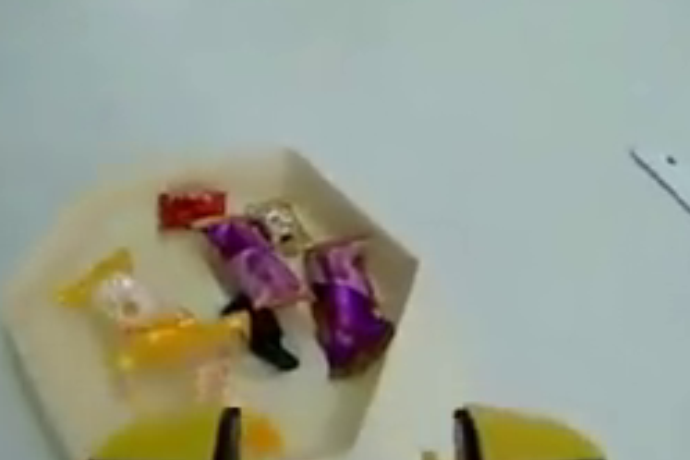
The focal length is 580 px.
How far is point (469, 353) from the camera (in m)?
0.296
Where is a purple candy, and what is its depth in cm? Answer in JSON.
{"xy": [261, 272], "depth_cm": 28.7}
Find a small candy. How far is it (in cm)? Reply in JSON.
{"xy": [353, 333], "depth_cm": 27.4}
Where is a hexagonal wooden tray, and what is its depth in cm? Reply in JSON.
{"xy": [81, 403], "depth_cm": 24.3}
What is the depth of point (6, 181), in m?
0.357
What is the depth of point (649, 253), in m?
0.355
